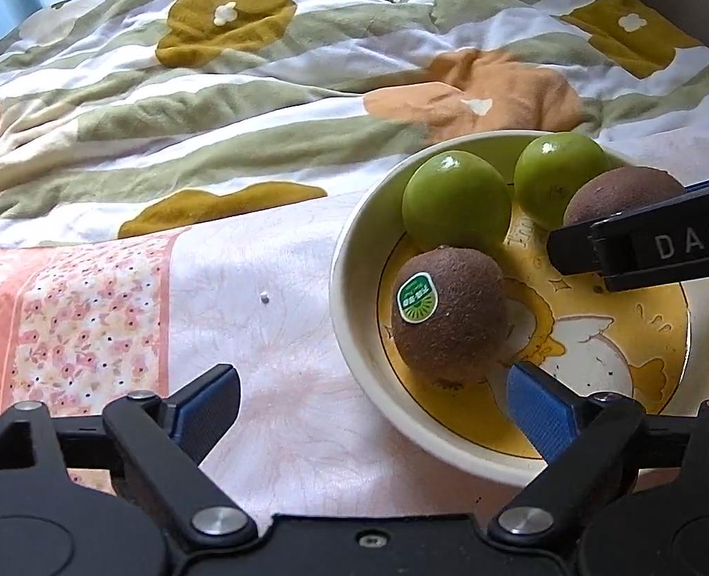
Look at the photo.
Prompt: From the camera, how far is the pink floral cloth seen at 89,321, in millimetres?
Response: 277 millimetres

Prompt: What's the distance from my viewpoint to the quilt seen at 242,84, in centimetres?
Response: 69.3 centimetres

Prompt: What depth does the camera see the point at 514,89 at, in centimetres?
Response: 62.1 centimetres

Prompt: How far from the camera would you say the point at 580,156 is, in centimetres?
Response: 23.8 centimetres

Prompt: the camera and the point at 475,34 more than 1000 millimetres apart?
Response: No

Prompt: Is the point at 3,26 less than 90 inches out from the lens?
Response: Yes

